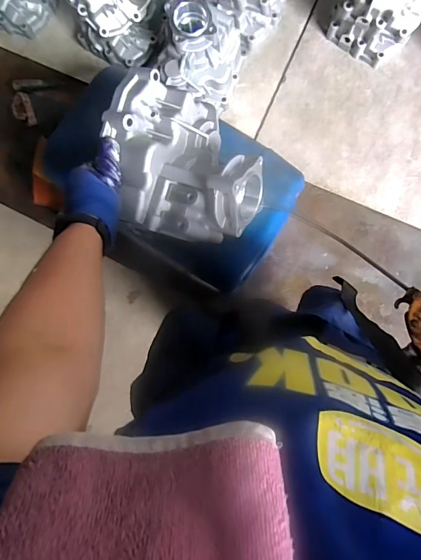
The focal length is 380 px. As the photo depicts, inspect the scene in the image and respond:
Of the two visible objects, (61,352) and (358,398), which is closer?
(358,398)

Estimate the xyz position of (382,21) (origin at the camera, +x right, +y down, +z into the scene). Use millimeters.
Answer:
(358, -540, 738)

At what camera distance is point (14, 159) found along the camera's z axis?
93.4cm

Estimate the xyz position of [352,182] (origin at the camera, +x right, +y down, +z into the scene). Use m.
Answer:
(0.340, -0.235, 0.883)

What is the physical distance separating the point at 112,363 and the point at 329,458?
1308 mm

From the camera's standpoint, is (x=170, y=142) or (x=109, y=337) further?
(x=109, y=337)

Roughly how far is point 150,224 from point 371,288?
22.90 inches

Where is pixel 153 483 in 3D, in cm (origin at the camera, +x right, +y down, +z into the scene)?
(-2.0, 7.1, 14.3)

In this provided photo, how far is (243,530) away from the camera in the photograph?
0.125m

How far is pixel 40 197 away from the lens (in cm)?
90.3

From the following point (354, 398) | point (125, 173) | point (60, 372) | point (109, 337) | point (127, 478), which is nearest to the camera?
point (127, 478)

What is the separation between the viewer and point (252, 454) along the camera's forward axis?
0.141m

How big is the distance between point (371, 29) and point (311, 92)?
0.177 metres

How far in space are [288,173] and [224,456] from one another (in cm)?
60.8

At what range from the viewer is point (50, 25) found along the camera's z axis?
94.1 centimetres

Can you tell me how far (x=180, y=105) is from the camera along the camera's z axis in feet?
1.786

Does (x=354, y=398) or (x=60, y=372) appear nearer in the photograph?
(x=354, y=398)

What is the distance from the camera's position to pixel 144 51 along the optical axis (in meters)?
0.899

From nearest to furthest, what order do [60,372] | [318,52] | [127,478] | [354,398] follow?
[127,478], [354,398], [60,372], [318,52]

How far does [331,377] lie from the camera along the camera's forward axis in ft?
0.769

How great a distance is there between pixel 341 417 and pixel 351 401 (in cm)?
2.0

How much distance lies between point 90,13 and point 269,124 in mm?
452

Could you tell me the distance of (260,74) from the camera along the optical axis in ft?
2.972
